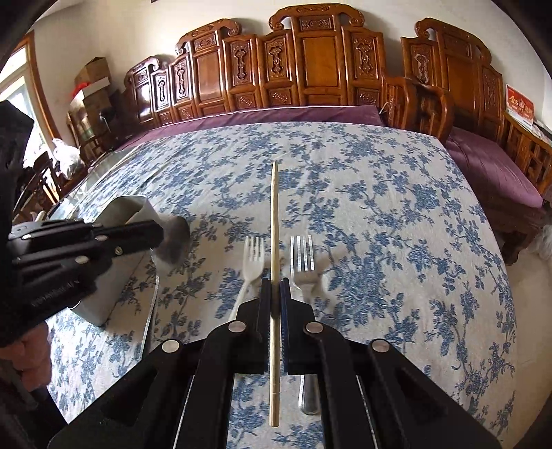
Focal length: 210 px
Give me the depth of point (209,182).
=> 0.37 m
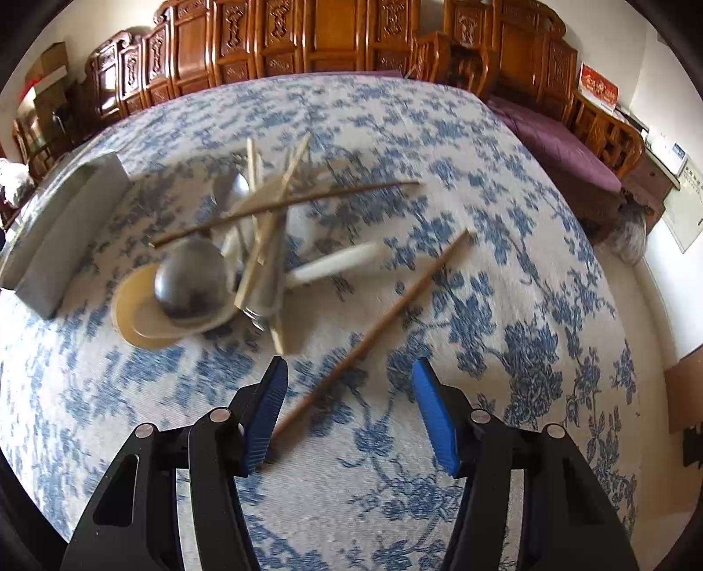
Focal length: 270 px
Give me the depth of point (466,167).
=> 0.24 m
